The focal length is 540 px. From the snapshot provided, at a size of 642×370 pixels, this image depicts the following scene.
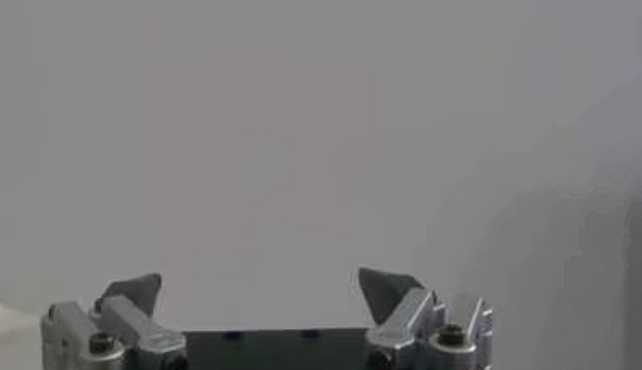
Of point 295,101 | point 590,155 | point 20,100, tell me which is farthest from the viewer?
point 590,155

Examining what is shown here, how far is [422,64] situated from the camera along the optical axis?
71.7 cm

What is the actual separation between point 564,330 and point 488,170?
0.225 m

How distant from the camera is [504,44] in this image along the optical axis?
2.499ft

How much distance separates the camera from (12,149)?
0.543 meters

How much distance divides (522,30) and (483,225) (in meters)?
0.278

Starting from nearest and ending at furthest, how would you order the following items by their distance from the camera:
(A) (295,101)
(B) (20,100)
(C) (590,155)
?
(B) (20,100), (A) (295,101), (C) (590,155)

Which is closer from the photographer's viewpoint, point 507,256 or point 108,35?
point 108,35

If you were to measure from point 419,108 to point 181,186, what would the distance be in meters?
0.319

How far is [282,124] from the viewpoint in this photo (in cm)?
64.5

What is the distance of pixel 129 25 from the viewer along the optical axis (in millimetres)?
590

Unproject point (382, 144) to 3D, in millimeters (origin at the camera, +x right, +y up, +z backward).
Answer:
(74, 51, -687)

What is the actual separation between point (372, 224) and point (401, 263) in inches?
2.36

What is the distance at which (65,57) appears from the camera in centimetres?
56.4

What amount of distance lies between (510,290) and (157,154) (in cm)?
47.4

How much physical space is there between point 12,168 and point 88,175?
80 mm

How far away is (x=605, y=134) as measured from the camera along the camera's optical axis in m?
0.798

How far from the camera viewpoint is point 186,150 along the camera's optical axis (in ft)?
1.987

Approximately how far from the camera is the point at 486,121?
0.741m

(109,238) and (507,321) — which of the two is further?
(507,321)

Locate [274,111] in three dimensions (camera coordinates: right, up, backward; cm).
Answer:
(-5.7, 8.8, -64.3)

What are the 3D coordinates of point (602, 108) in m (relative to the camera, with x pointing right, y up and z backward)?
(0.387, 0.108, -0.802)

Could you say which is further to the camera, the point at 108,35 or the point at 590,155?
the point at 590,155
